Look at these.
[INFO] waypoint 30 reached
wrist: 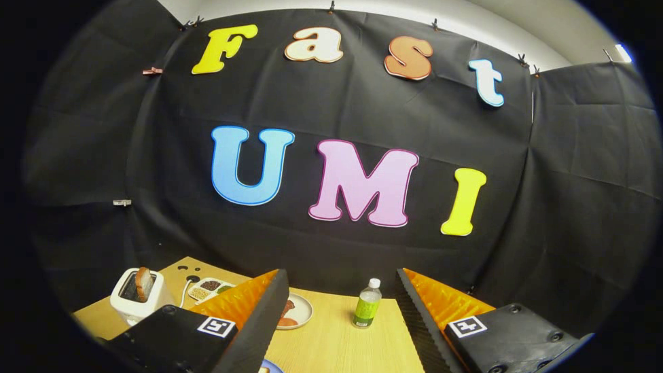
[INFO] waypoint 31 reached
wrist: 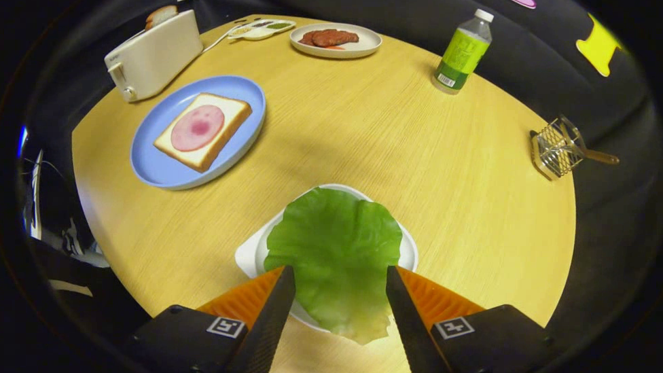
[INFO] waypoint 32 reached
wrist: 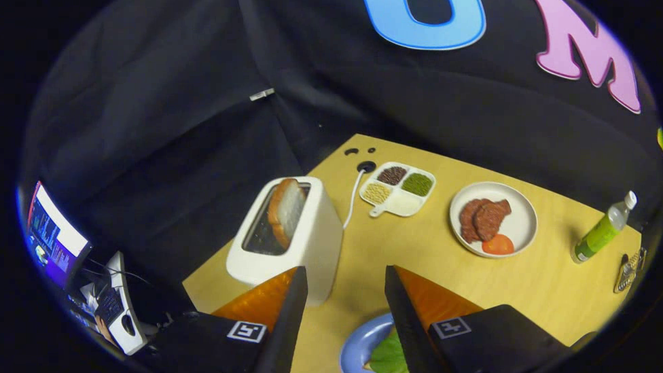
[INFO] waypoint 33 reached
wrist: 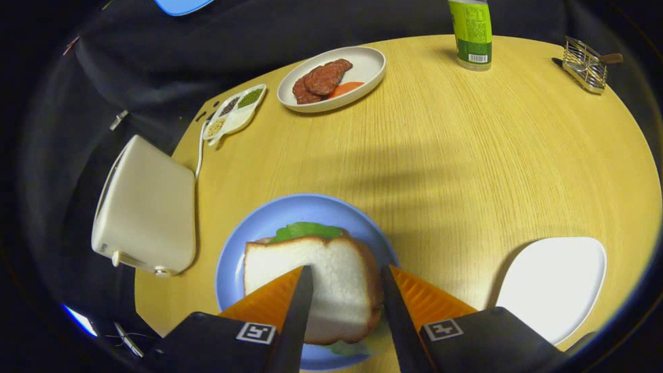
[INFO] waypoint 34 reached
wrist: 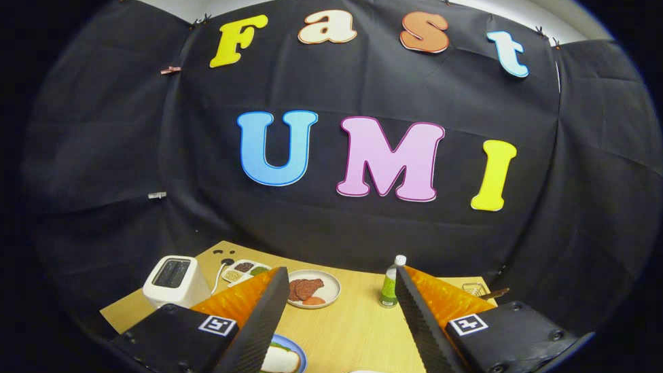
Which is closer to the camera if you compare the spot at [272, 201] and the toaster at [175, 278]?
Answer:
The toaster at [175, 278]
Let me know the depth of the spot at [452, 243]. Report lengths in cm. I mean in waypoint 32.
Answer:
38.0 cm
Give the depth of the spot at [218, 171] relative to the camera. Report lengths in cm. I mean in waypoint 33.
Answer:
36.3 cm
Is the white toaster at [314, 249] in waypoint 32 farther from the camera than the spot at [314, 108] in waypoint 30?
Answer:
Nope
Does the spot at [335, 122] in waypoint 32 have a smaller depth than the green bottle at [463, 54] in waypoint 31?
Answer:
Nope
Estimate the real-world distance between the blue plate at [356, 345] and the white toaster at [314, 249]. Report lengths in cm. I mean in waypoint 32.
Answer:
19.8 cm
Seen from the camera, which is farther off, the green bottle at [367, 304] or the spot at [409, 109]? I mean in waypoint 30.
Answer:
The spot at [409, 109]
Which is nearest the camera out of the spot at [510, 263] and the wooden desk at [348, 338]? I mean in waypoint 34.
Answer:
The wooden desk at [348, 338]
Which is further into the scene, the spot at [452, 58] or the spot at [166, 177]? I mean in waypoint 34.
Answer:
The spot at [166, 177]
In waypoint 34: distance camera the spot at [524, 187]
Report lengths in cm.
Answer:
62.8 cm
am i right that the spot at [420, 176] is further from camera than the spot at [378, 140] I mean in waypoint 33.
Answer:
Nope
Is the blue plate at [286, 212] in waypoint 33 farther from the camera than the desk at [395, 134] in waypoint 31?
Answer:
Nope
